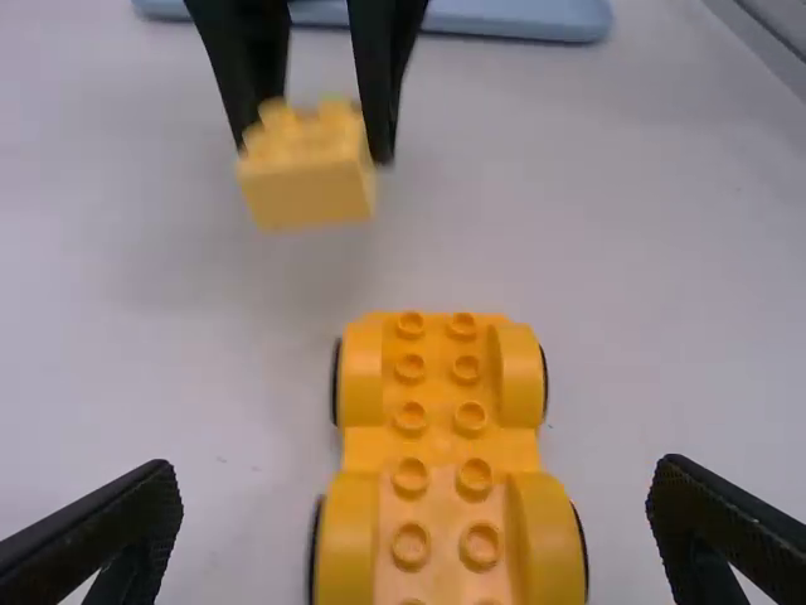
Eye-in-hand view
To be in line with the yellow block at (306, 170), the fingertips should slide 2.7 cm to the left.
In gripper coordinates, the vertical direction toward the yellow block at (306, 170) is up.
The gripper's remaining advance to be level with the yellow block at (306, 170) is 5.6 cm.
